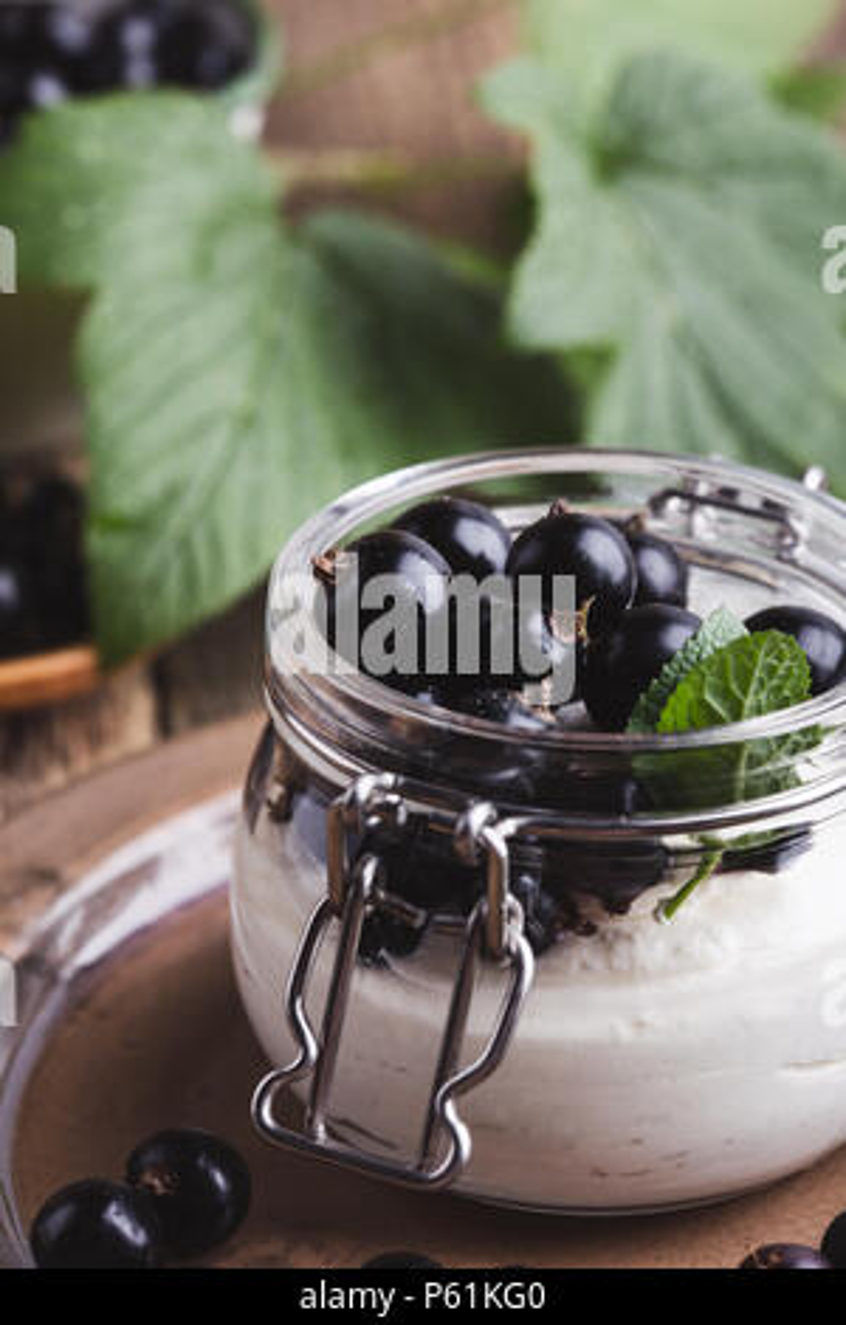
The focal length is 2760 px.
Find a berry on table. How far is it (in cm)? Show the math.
Position in the image: (97, 1227)
Endpoints: (32, 1230), (159, 1227)
Apparent span = √((159 − 32)² + (1230 − 1227)²) = 127 px
Real span ≈ 1.4 cm
Depth = focal length × real span / apparent span = 2760 × 1.4 / 127 = 30.4 cm
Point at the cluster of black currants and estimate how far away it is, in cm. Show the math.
Position in the image: (520, 565)
Endpoints: (336, 596), (683, 599)
Apparent span = √((683 − 336)² + (599 − 596)²) = 347 px
Real span ≈ 3.8 cm
Depth = focal length × real span / apparent span = 2760 × 3.8 / 347 = 30.2 cm
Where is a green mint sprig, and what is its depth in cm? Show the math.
Position in the image: (720, 706)
Endpoints: (664, 917), (754, 635)
Apparent span = √((754 − 664)² + (917 − 635)²) = 296 px
Real span ≈ 3.1 cm
Depth = focal length × real span / apparent span = 2760 × 3.1 / 296 = 28.9 cm
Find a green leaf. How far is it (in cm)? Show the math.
Position in the image: (274, 407)
Endpoints: (94, 525), (477, 288)
Apparent span = √((477 − 94)² + (525 − 288)²) = 450 px
Real span ≈ 7.5 cm
Depth = focal length × real span / apparent span = 2760 × 7.5 / 450 = 46.0 cm
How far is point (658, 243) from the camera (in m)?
0.474
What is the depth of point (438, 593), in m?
0.296
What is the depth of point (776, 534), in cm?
32.9
